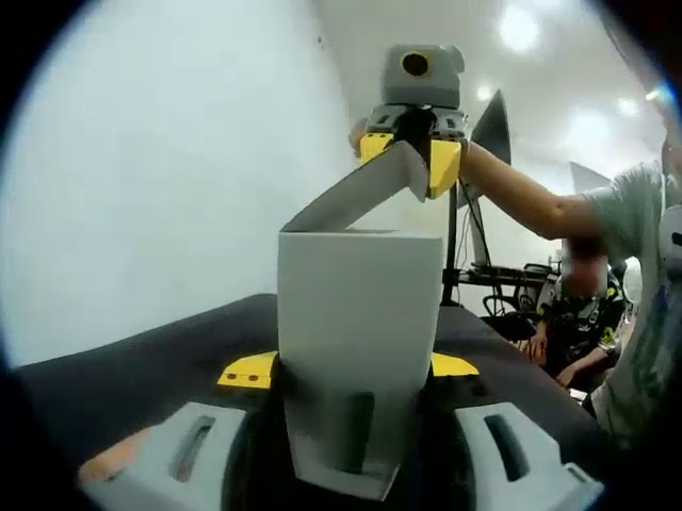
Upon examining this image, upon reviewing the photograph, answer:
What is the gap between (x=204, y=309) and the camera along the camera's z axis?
468mm

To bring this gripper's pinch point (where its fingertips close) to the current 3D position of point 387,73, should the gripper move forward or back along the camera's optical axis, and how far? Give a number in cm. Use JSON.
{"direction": "forward", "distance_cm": 2.7}

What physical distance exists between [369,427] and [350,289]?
0.216 ft

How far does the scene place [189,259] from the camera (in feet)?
1.375

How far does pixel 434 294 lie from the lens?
2.93 inches

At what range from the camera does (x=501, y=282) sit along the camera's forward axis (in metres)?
0.612

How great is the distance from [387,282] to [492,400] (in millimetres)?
61

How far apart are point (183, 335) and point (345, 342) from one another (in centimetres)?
38.1

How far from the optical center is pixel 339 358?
8.4 centimetres

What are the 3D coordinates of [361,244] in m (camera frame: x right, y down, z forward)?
(0.006, -0.004, 0.081)

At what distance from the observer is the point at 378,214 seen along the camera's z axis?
8.053 feet

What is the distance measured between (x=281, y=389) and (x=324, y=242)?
72mm

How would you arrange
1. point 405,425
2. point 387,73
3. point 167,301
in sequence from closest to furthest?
point 405,425 < point 387,73 < point 167,301

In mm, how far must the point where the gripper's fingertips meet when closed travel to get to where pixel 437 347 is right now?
301

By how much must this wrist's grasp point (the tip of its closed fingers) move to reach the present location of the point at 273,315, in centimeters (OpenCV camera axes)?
(-16.6, 9.0, 36.8)

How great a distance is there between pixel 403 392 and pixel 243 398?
62 millimetres

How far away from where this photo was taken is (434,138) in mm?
129

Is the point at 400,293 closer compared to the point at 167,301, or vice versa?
the point at 400,293

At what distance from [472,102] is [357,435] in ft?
8.676

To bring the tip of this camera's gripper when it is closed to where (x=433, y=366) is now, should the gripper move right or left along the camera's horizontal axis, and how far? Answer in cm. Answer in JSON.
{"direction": "right", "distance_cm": 4.2}

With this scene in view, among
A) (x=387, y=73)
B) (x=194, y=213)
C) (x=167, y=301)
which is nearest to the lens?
(x=387, y=73)

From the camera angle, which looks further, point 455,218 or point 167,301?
point 455,218

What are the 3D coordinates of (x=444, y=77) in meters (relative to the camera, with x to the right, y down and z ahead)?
(0.086, -0.154, 0.135)

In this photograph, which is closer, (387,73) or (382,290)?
(382,290)

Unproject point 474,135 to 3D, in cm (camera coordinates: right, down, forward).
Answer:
(56.8, -52.6, 76.8)

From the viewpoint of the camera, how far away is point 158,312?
322 mm

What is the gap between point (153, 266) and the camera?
31.8 cm
